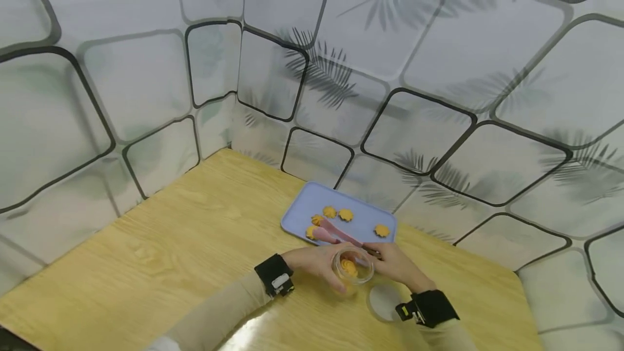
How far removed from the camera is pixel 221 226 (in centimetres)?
55.9

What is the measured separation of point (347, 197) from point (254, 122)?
0.372 m

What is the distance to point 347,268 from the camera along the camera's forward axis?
1.627ft

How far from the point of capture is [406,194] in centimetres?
65.6

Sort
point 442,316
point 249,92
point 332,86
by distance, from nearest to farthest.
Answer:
point 442,316 → point 332,86 → point 249,92

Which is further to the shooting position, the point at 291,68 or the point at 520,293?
the point at 520,293

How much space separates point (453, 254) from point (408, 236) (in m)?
0.139

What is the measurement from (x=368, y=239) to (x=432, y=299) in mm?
232

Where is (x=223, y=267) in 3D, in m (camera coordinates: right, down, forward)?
(-0.183, 0.215, 0.489)

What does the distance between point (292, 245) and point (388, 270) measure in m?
0.222

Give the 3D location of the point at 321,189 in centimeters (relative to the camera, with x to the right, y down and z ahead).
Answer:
(3.2, 5.0, 72.1)

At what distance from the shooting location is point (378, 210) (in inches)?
28.10

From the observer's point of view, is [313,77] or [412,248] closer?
[313,77]

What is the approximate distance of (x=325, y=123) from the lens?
0.608 metres

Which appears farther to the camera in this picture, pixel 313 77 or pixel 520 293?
pixel 520 293

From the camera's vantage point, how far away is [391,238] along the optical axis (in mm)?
647

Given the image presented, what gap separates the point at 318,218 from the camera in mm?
632

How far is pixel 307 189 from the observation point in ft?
2.336

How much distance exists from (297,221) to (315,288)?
0.581ft

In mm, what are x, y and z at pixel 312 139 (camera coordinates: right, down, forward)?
(5, -112, 653)

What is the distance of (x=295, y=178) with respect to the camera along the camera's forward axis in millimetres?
747

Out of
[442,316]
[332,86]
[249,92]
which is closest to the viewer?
[442,316]

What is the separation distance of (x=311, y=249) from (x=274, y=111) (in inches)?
15.73
